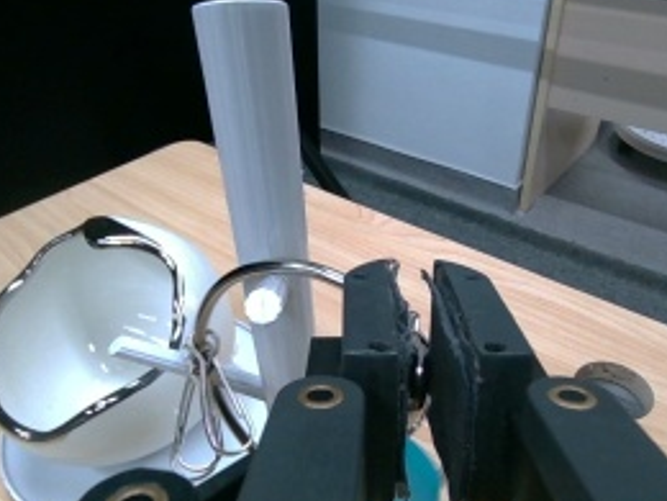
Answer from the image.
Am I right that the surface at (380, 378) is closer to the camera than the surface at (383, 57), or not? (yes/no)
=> Yes
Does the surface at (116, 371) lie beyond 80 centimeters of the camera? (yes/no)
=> No
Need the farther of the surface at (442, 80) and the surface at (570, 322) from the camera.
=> surface at (442, 80)
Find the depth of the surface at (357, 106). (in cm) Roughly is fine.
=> 182
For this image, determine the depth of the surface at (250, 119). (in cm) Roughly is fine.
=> 13
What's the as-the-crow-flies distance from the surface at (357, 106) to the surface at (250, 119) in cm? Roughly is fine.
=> 175
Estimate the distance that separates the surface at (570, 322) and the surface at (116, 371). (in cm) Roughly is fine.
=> 32
